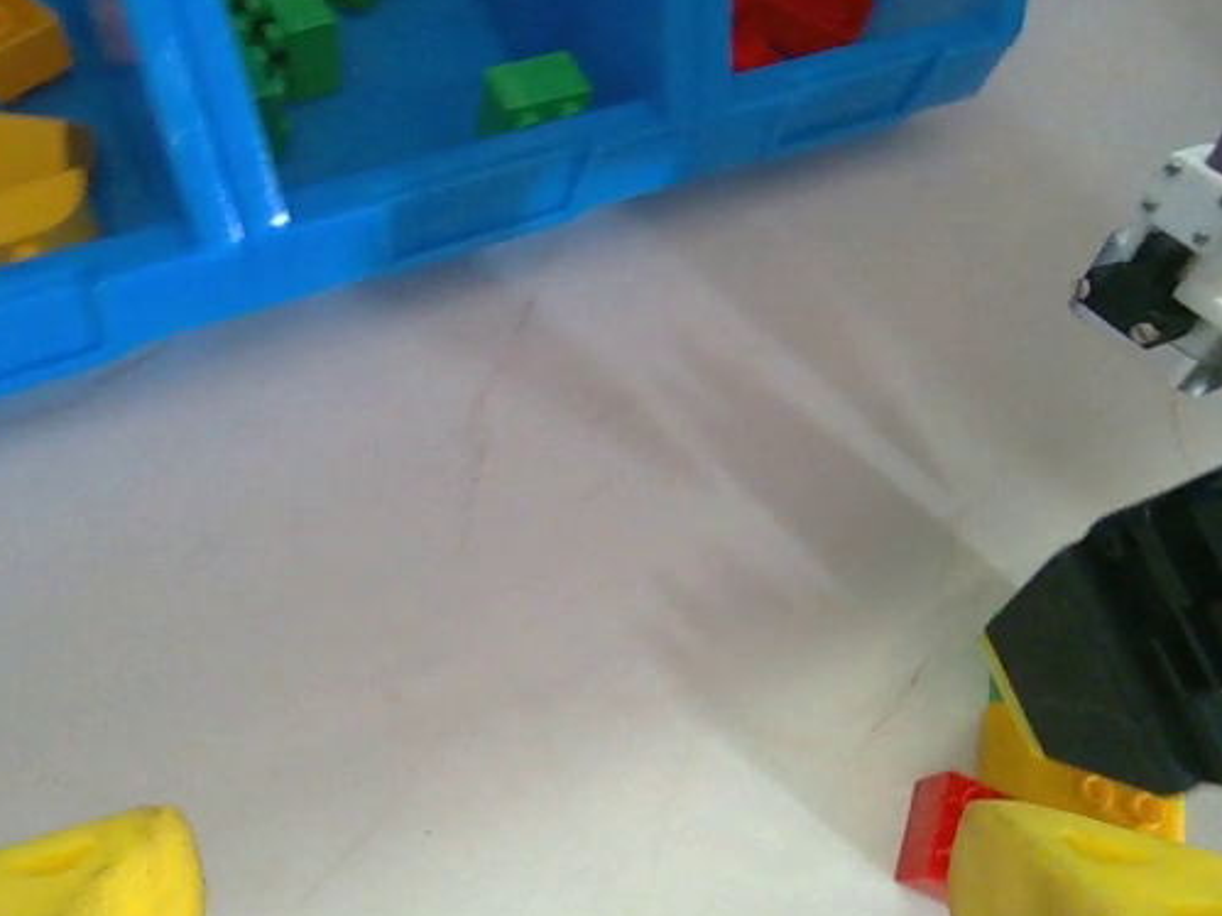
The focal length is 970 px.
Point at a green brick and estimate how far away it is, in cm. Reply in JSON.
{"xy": [535, 91], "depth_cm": 31.4}
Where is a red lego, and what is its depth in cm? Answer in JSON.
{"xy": [941, 797], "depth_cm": 26.9}
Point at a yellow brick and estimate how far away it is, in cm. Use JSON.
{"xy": [1, 37], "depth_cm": 32.0}
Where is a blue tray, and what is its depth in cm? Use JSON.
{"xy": [224, 229], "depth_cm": 25.4}
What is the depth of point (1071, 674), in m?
0.23
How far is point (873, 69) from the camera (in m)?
0.35
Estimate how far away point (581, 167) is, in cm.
30.4
